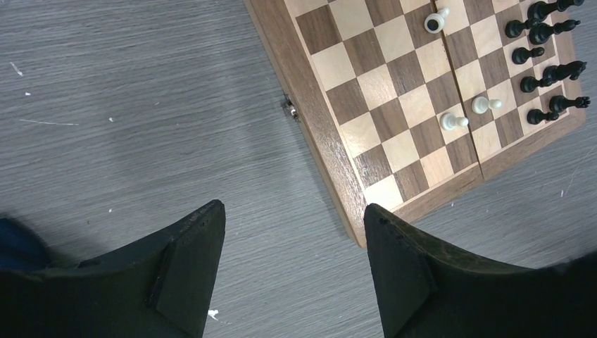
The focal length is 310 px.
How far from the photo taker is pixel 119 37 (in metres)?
0.229

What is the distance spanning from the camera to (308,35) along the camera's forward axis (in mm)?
239

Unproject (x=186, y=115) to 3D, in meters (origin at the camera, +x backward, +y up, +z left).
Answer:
(-0.249, 0.046, 0.091)

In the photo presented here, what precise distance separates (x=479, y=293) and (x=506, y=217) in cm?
36.6

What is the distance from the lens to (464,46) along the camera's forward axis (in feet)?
0.900

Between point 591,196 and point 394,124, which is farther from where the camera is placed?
point 591,196

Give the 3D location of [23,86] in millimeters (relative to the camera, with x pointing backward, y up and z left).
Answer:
(-219, 61, 200)

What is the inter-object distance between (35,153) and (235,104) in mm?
154

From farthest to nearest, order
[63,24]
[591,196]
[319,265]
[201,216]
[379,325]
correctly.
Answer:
1. [591,196]
2. [379,325]
3. [319,265]
4. [63,24]
5. [201,216]

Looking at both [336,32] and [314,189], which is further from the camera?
[314,189]

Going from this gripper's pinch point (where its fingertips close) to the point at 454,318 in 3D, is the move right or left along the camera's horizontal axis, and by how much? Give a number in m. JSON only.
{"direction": "right", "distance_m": 0.035}

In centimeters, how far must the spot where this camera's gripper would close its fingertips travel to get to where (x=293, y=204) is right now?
13.5

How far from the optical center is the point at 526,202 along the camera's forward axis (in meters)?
0.356

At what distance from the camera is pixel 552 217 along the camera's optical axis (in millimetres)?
370

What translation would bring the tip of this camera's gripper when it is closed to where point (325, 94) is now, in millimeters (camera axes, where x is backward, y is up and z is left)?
(-101, 80, -25)

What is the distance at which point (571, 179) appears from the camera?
0.368 meters

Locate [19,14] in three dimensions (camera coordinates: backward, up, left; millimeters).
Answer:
(-212, 110, 196)

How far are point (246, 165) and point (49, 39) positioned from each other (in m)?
0.170

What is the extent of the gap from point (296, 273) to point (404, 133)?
0.166 m

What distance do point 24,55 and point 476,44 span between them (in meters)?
0.366

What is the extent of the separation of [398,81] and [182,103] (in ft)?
0.602

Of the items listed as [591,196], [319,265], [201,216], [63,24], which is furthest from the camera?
[591,196]

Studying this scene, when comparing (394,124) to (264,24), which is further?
(394,124)

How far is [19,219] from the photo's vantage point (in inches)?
9.09

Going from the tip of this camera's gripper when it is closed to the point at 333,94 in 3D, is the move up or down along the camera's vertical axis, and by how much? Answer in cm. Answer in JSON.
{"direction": "up", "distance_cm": 8.1}

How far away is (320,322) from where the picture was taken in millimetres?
310

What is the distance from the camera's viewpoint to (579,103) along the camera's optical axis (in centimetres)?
28.6
